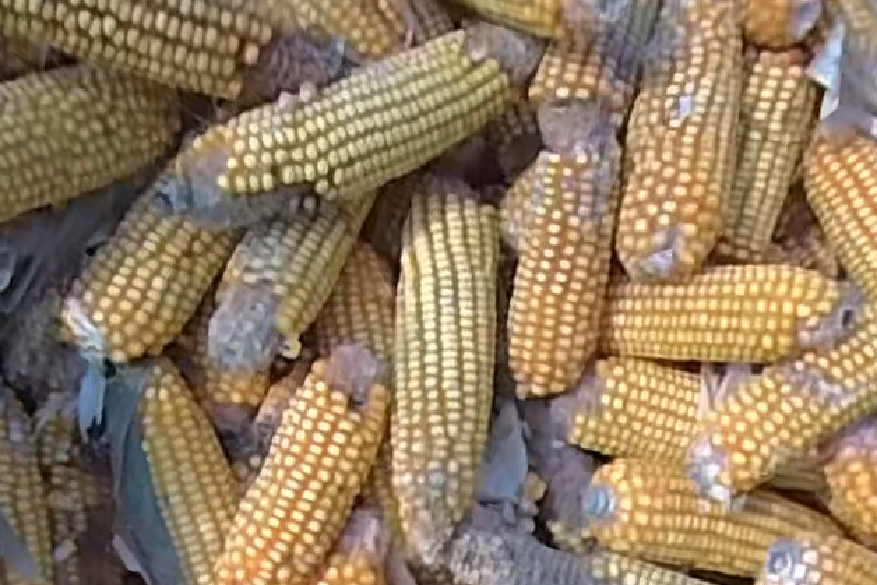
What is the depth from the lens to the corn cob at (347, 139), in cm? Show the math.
Edge pixels: (161, 198), (541, 53)
True span parallel to the image plane ≈ 17.9 cm
Apparent span = √((541 − 161)² + (198 − 53)²) = 407 px
Focal length ≈ 1020 px
Depth = focal length × true span ÷ apparent span = 1020 × 17.9 ÷ 407 = 44.9 cm
